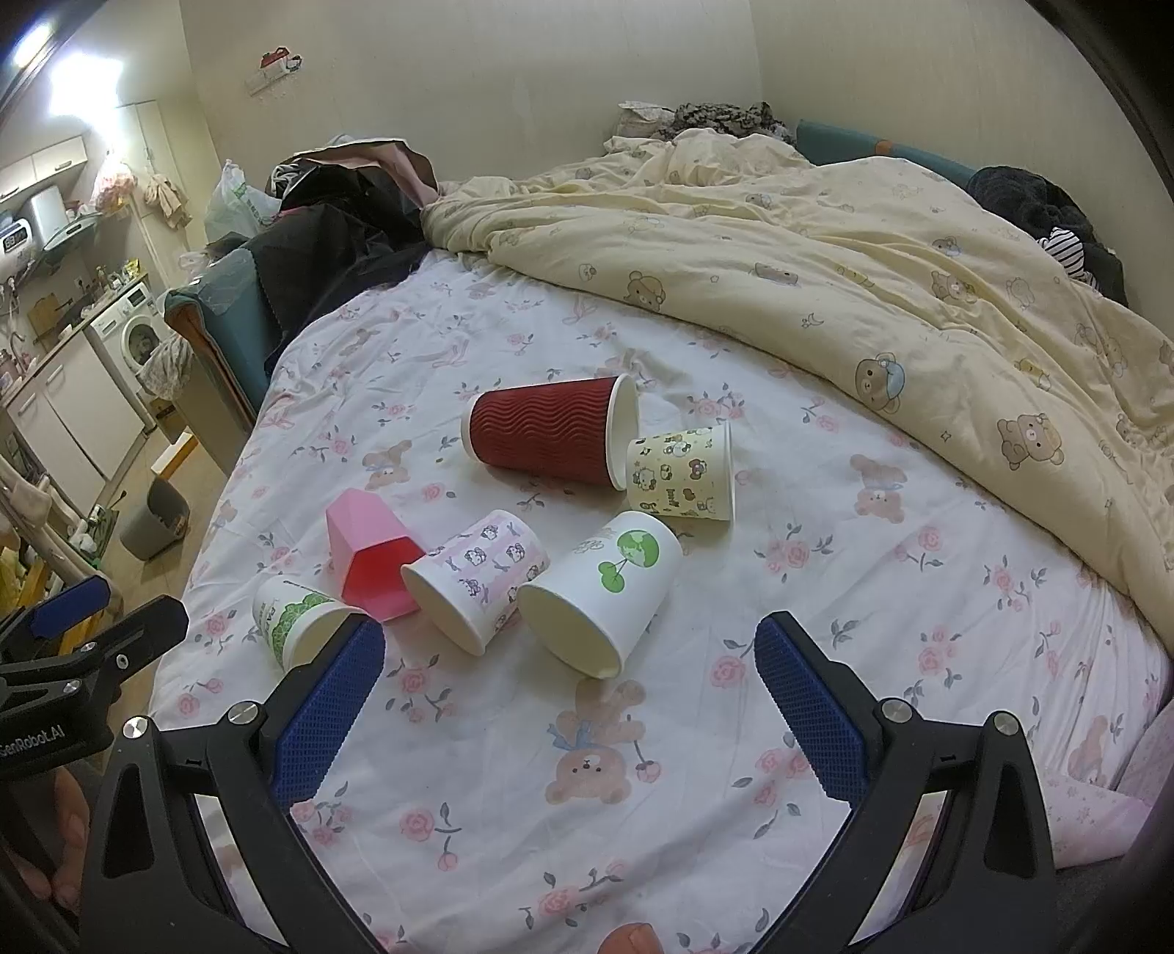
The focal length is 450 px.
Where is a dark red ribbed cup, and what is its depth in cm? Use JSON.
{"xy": [569, 428], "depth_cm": 30.8}
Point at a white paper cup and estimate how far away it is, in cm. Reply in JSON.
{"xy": [593, 604], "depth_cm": 20.9}
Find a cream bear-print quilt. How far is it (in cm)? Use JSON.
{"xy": [499, 800], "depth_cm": 19.8}
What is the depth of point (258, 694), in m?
0.243
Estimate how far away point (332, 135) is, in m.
1.056
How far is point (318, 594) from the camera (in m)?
0.248
